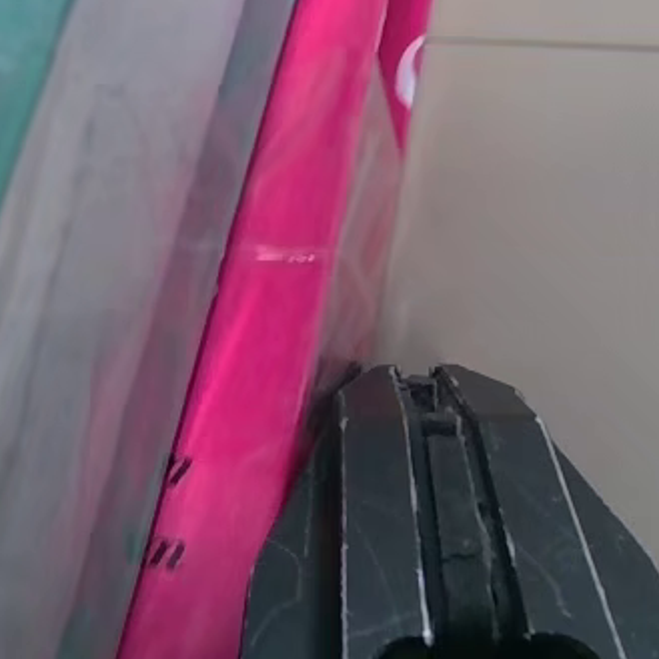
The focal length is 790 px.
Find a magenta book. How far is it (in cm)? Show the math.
Pixel: (287, 329)
Edges: (216, 300), (323, 325)
Span in pixels = sqrt((323 - 216)^2 + (325 - 300)^2) = 110 px
Physical span ≈ 1.2 cm
Depth = focal length * physical span / span in pixels = 790 * 1.2 / 110 = 8.6 cm
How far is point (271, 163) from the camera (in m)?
0.091
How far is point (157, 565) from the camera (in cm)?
7.5
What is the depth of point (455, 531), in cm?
6.4
